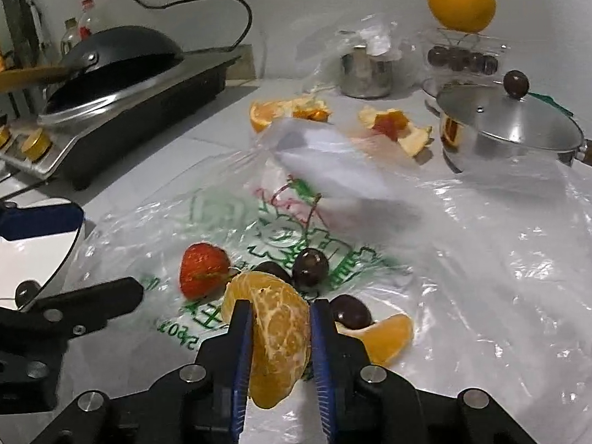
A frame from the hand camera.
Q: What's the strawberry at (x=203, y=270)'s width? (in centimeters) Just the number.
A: 3.7
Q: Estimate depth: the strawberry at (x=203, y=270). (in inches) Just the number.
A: 8.6
